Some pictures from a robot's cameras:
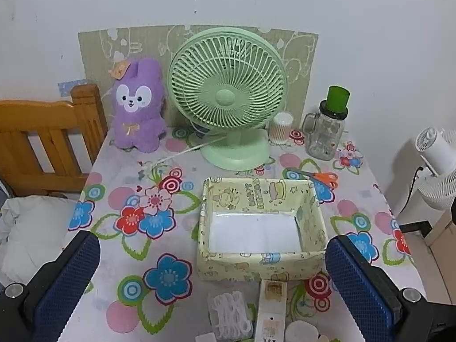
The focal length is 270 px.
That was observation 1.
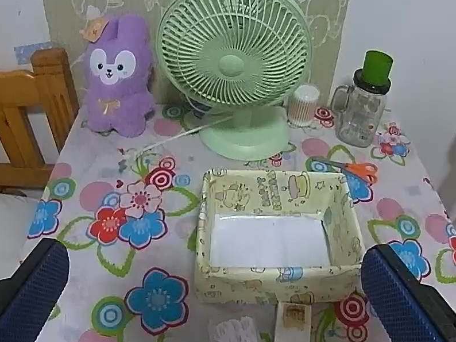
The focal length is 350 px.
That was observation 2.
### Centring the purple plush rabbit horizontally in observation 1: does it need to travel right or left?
right

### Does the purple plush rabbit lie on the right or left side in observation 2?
left

